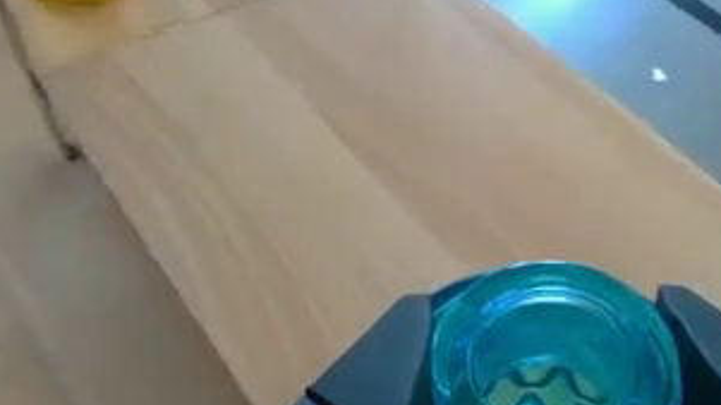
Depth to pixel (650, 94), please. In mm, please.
Around 1688 mm

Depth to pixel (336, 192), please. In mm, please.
Around 309 mm

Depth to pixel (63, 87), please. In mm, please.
Around 350 mm

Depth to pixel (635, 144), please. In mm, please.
Around 324 mm

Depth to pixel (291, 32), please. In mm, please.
Around 374 mm

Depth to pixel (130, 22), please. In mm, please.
Around 452 mm

